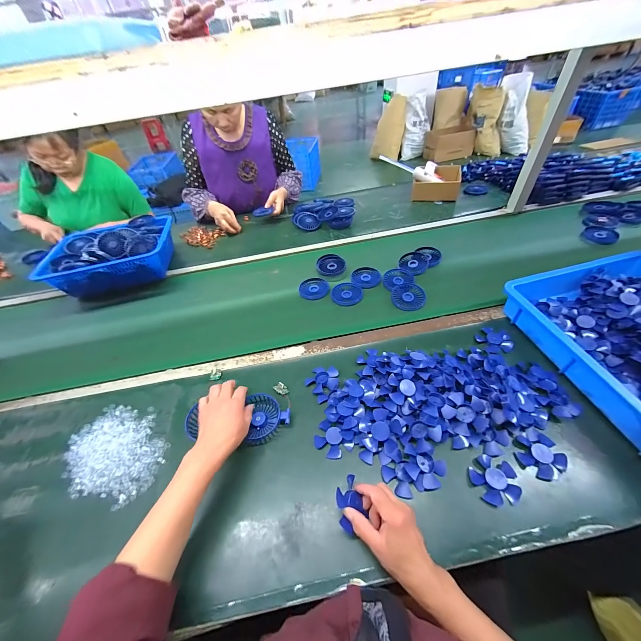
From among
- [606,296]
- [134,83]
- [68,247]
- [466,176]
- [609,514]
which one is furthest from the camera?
[466,176]

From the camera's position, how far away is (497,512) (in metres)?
0.425

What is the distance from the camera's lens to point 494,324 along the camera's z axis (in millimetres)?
663

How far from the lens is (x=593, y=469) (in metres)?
0.455

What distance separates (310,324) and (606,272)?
750 millimetres

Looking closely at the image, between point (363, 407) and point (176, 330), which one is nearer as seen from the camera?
point (363, 407)

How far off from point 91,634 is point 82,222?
139.5cm

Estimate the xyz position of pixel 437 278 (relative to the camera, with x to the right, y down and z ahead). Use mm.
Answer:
(345, -125, 818)

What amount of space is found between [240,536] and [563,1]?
83.5 centimetres

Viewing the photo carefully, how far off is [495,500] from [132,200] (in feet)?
5.304

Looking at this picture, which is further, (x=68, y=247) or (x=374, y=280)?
(x=68, y=247)

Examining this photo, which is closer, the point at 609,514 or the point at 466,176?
the point at 609,514

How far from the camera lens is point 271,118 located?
110.0 centimetres

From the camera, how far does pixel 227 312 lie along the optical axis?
76.1 cm

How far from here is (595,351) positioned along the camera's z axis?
552 millimetres

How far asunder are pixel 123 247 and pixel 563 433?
1.154 metres

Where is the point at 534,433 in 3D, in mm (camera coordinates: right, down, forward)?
(382, 202, 495)

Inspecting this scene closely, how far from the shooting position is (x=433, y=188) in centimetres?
111.4

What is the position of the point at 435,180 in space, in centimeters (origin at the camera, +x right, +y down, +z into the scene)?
(45.8, -55.7, 110.5)

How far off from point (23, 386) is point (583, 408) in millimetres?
1254

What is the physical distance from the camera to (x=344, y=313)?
2.451 ft

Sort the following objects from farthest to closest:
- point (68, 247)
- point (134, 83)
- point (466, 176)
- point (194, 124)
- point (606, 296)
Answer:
point (466, 176) → point (194, 124) → point (68, 247) → point (606, 296) → point (134, 83)

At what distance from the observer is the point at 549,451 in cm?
46.3
